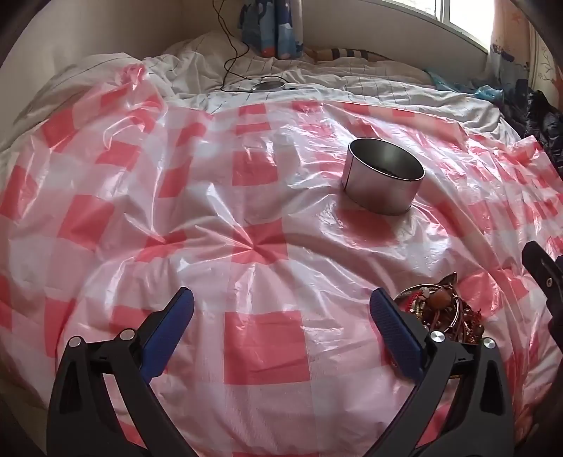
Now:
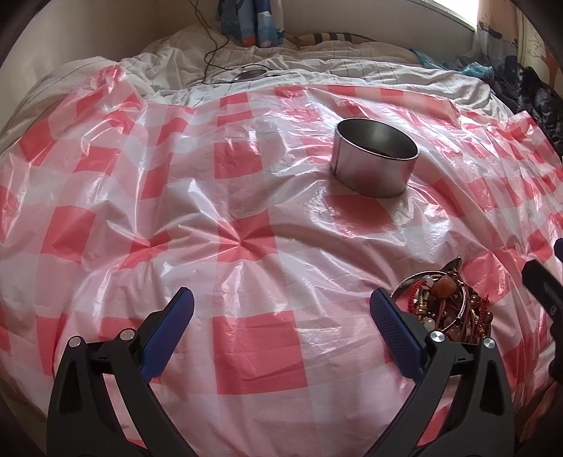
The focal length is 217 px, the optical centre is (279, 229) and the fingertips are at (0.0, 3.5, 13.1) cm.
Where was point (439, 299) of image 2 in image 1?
[434, 309]
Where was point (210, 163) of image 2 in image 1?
[228, 170]
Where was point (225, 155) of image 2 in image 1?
[243, 164]
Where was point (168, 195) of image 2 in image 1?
[186, 196]
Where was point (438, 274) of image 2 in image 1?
[435, 287]
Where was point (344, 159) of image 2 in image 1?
[354, 176]
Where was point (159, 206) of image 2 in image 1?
[176, 206]
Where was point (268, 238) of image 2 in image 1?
[280, 245]
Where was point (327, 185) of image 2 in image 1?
[338, 199]
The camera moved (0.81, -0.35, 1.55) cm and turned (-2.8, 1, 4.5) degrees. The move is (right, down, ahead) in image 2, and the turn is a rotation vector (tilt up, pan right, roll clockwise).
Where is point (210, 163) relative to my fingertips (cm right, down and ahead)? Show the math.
Match in image 1: (228, 170)
Lens distortion: small
Corrected for the turn = (228, 170) rotated by (2.8, -1, -4.5) degrees = (218, 163)
Shift in x = 218 - 210 = 8 px, too small to triangulate
Estimated depth: about 24.5 cm
Right of the camera: about -8.3 cm
Down from the camera: about -7.9 cm
From the fingertips = (right, down, depth) - fingertips = (-8.3, -7.9, 24.5) - (0.0, 3.5, 13.1) = (-8.3, -11.4, 11.4) cm
Between the fingers? no
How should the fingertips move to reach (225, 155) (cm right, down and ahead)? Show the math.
Match in image 1: (243, 164)
Lens distortion: small
Corrected for the turn = (243, 164) rotated by (2.8, -1, -4.5) degrees = (233, 155)
Shift in x = 233 - 225 = 8 px, too small to triangulate
Estimated depth: about 25.2 cm
Right of the camera: about -6.7 cm
Down from the camera: about -9.1 cm
From the fingertips = (right, down, depth) - fingertips = (-6.7, -9.1, 25.2) - (0.0, 3.5, 13.1) = (-6.7, -12.6, 12.1) cm
Between the fingers? no
